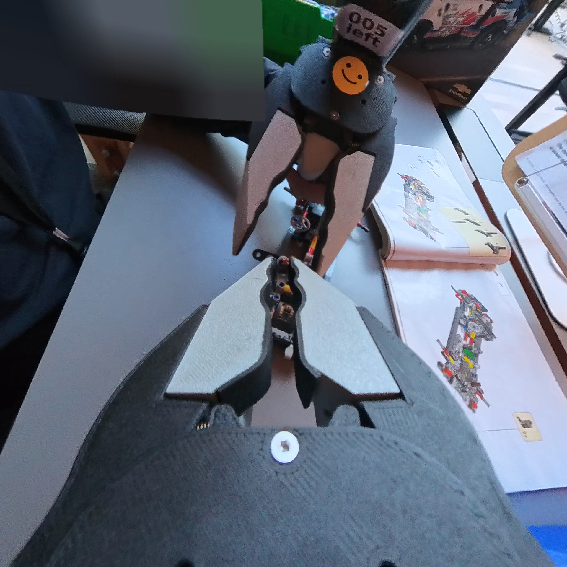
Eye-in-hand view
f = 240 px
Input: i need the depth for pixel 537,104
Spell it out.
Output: One hundred seventy-three centimetres.
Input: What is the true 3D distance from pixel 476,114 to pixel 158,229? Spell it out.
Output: Seventy-seven centimetres.
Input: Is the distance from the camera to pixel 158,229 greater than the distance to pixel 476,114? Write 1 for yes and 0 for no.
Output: 0
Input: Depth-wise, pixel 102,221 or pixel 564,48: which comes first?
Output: Pixel 102,221.
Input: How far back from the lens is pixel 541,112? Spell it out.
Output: Two hundred twenty-four centimetres.
